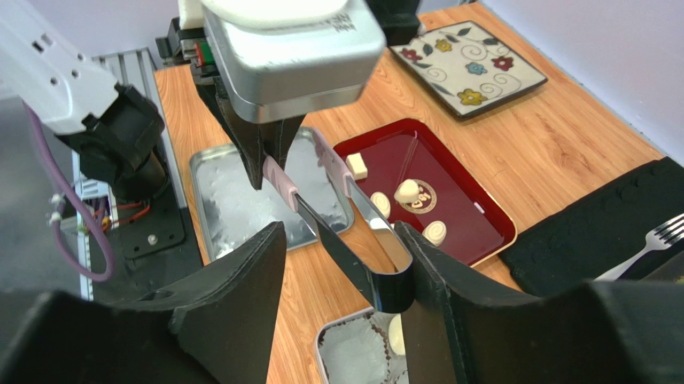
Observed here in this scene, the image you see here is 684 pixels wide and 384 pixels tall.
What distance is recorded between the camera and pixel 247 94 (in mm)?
85

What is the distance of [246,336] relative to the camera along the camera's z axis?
9.1 centimetres

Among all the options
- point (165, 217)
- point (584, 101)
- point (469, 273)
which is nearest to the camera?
point (469, 273)

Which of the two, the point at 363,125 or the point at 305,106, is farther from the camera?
the point at 363,125

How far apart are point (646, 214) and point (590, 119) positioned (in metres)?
0.195

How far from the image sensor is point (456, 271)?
8.9 centimetres

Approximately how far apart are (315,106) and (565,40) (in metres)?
0.767

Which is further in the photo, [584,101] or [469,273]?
[584,101]

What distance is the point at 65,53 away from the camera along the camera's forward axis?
0.973ft

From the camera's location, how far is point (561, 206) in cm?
48.2

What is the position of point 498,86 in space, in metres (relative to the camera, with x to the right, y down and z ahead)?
(0.282, -0.182, 0.599)

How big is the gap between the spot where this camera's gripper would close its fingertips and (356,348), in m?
0.255

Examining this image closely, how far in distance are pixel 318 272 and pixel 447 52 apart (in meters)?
0.486

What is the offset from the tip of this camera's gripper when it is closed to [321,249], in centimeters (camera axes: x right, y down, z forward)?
(-1.9, 5.5, 27.5)

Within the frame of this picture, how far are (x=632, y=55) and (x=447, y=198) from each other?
16.69 inches

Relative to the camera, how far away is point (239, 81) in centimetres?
8.2

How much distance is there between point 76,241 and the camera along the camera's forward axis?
1.346 feet

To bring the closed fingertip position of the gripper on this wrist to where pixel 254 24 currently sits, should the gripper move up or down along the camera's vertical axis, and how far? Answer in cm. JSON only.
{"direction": "up", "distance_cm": 5.6}

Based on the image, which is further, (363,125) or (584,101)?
(584,101)

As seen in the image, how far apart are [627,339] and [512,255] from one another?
1.438 feet

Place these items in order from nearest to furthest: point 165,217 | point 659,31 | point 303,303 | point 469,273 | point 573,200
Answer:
point 469,273 → point 303,303 → point 165,217 → point 573,200 → point 659,31

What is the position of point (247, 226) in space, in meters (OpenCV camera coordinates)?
(-0.114, 0.045, 0.436)

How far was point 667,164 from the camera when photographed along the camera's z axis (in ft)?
1.696

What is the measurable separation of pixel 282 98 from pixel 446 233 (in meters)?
0.395

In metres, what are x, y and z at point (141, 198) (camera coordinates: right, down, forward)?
(-0.244, 0.009, 0.426)

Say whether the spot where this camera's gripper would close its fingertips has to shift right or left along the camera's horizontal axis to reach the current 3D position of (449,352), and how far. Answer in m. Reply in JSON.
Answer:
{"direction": "right", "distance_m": 0.024}

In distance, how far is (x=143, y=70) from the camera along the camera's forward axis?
1.927 feet
